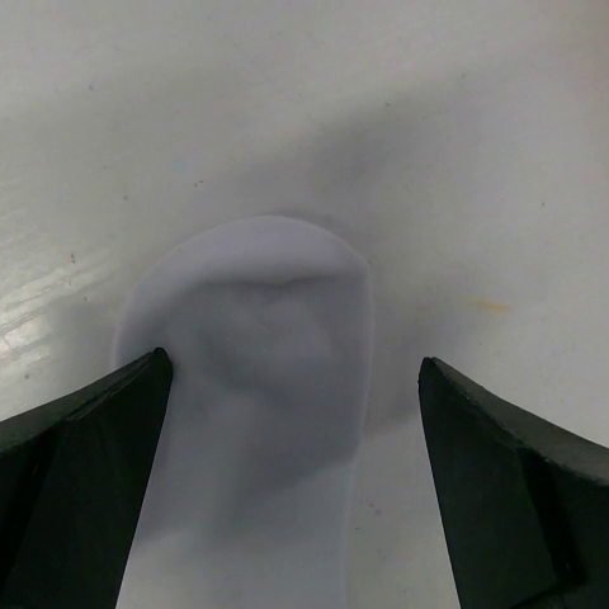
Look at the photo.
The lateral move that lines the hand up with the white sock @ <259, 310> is 1.2 centimetres to the left.
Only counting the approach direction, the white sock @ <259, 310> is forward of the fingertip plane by 2.1 centimetres.
